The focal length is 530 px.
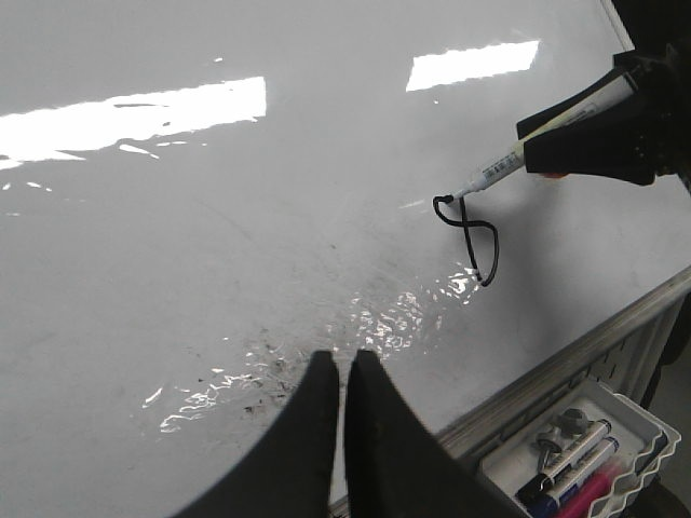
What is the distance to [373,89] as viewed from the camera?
363 mm

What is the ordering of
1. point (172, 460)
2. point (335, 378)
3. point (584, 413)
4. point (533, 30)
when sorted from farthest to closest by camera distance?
point (584, 413)
point (533, 30)
point (172, 460)
point (335, 378)

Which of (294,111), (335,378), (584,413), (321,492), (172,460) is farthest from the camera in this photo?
(584,413)

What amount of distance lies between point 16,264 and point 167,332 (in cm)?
6.9

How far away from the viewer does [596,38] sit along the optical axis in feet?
1.80

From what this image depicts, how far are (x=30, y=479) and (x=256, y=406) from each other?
9.6cm

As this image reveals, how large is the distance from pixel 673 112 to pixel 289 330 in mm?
241

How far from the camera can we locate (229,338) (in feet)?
0.87

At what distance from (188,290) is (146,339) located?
0.098 feet

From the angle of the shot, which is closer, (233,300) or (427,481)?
(427,481)

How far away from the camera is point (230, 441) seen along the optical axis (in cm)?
25.2

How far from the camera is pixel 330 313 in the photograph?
301 mm

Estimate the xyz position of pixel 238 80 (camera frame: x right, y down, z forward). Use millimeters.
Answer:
(-62, -90, 307)

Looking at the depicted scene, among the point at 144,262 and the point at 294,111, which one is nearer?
the point at 144,262

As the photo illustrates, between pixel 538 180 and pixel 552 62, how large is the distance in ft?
0.43

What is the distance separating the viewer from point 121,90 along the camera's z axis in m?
0.27

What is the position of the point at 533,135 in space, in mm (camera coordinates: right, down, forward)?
(118, -64, 337)

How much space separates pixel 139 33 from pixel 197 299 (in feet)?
0.47

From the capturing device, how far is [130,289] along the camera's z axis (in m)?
0.25

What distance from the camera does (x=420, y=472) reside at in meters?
0.07

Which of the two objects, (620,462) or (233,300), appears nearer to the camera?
(233,300)

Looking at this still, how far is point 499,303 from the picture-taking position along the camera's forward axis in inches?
14.69

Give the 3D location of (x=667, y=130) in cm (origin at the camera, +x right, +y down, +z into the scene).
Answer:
(17.8, -5.9, 29.8)
